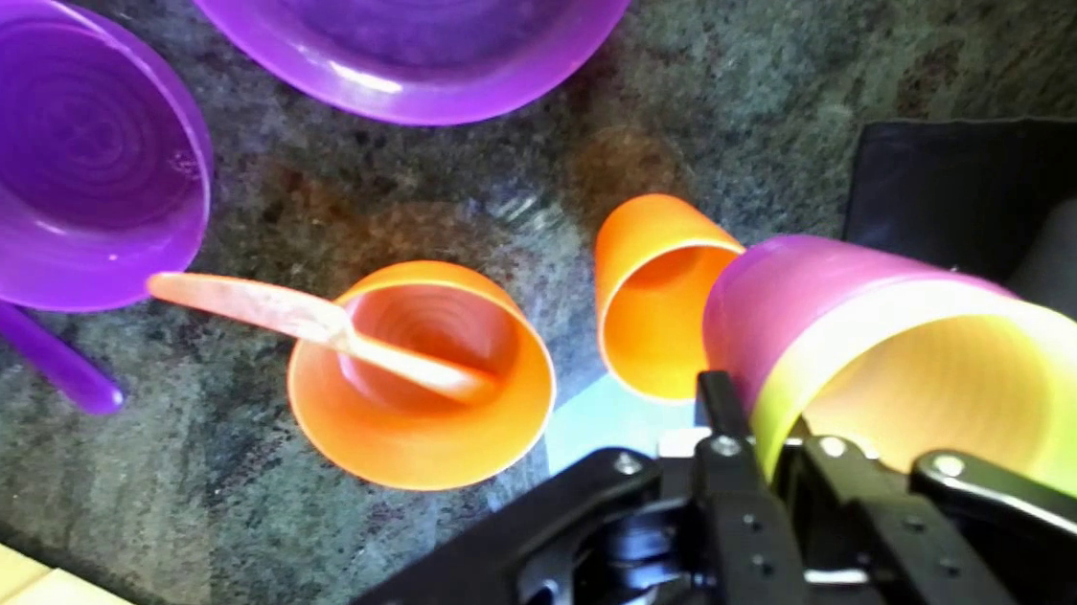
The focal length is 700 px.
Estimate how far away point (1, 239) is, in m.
0.288
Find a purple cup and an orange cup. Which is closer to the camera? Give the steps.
Purple cup: pixel (102, 137), depth ≈ 29.1 cm
Orange cup: pixel (647, 290), depth ≈ 36.3 cm
Depths: 29.1 < 36.3
Closer: purple cup
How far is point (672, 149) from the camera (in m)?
0.335
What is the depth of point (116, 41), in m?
0.240
